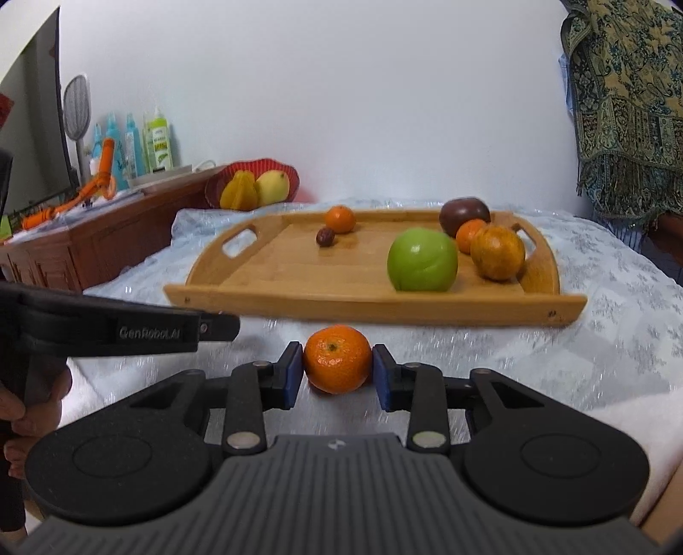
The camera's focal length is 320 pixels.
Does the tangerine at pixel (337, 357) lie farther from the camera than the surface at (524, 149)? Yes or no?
No
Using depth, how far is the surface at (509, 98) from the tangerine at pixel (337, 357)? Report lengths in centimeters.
Approx. 76.6 cm
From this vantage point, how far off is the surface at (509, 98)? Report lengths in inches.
Approx. 23.5 in
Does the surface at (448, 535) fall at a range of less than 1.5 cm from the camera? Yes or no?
No
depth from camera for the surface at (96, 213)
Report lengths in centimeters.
Approx. 43.7 cm
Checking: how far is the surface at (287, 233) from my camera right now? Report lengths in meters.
Approx. 0.460 m
